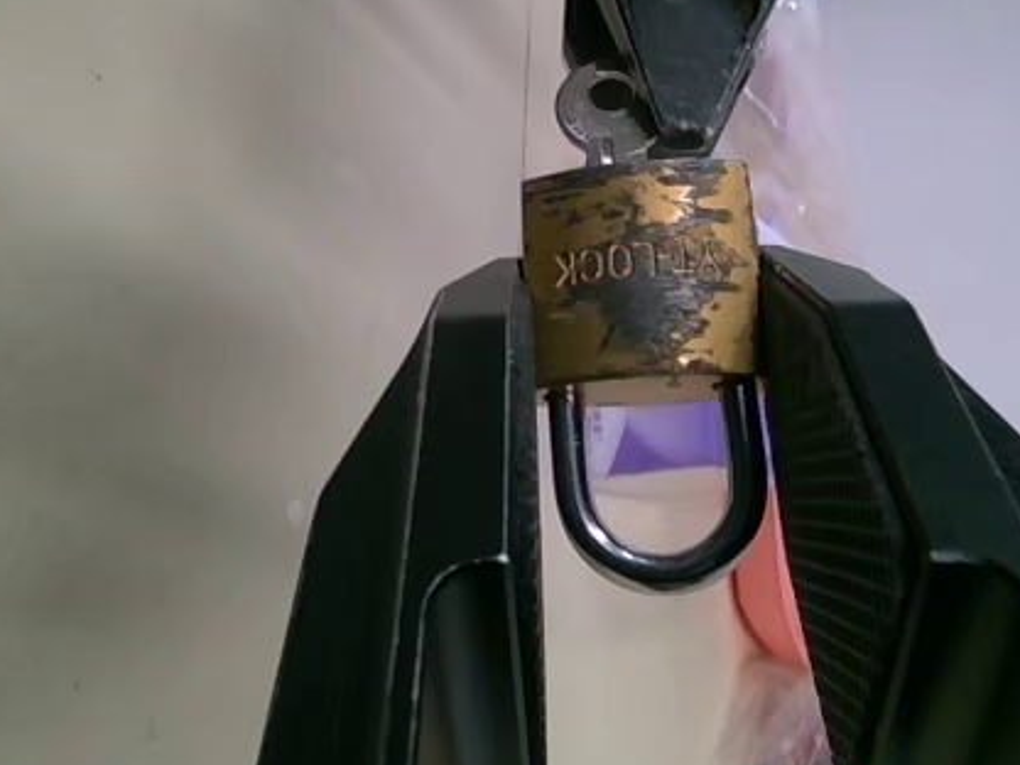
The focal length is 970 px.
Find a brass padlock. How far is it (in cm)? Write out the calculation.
Position in the image: (641, 251)
Endpoints: (638, 162), (655, 588)
Apparent size = sqrt((655 - 638)^2 + (588 - 162)^2) = 426 px
Real size: about 4.1 cm
Distance = focal length * real size / apparent size = 970 * 4.1 / 426 = 9.3 cm
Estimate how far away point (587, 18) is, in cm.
11.4
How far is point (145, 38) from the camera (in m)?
0.213
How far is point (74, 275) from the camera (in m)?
0.182
